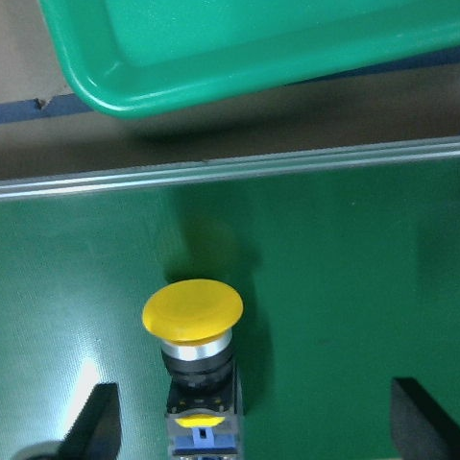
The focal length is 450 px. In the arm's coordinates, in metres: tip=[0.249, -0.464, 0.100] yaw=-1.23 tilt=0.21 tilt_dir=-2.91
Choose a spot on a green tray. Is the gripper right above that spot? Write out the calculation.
Green tray: pixel (138, 57)
Going straight down, the gripper lands at: (247, 336)
Gap right in the picture: about -0.050 m
Gap up in the picture: about 0.117 m
Picture right, in the arm's axes = (cos(yaw), sin(yaw)) = (cos(-1.23), sin(-1.23)) = (0.334, -0.942)
Picture up, in the arm's axes = (-sin(yaw), cos(yaw)) = (0.942, 0.334)
Move = gap right * picture right + gap up * picture up = -0.050 * (0.334, -0.942) + 0.117 * (0.942, 0.334) = (0.094, 0.086) m
Target = tip + move = (0.249, -0.464) + (0.094, 0.086) = (0.343, -0.378) m
Length of the move = sqrt(0.094^2 + 0.086^2) = 0.127 m
Lined up (within 0.02 m)? 0.127 >= 0.02, so no
